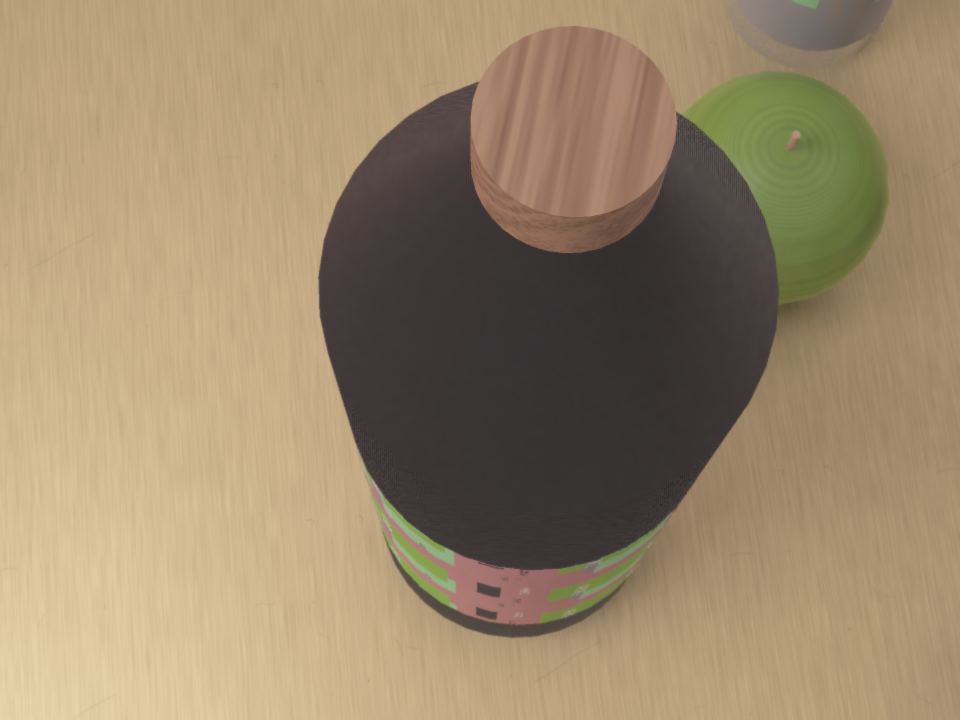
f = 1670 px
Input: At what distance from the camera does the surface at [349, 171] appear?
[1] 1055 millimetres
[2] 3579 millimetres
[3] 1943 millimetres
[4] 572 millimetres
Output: 4
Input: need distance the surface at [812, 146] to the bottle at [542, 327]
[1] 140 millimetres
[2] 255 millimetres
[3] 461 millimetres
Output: 2
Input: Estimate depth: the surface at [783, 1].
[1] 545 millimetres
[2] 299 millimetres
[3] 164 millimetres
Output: 1
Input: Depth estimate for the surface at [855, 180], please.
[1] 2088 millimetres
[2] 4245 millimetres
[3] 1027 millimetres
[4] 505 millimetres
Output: 4
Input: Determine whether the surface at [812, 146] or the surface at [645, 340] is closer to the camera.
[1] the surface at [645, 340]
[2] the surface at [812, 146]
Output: 1
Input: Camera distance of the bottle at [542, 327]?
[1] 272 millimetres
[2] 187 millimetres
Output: 1
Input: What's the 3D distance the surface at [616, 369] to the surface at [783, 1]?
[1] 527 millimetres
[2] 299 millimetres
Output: 2
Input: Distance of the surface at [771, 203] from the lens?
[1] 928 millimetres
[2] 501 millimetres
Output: 2
